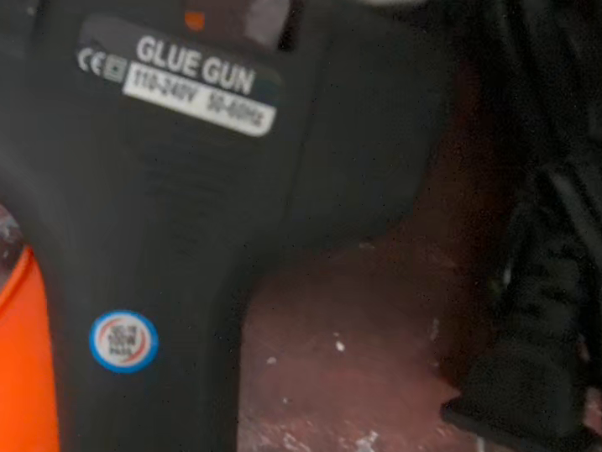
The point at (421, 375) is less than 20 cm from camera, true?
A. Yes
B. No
A
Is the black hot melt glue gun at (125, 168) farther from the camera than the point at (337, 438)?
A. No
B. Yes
A
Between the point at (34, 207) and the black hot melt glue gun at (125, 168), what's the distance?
1.7 cm
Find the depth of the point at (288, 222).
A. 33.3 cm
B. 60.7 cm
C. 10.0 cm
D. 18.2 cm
C
